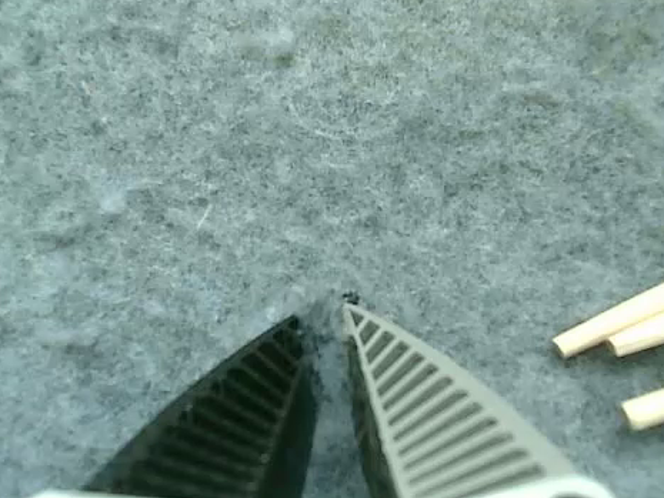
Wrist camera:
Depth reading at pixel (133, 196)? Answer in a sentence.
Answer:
It's roughly 14.0 cm from the lens.
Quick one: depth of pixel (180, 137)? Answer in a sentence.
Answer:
Pixel (180, 137) sits about 14.0 cm away.
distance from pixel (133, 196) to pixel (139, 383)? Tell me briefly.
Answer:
Somewhere around 4.0 cm.
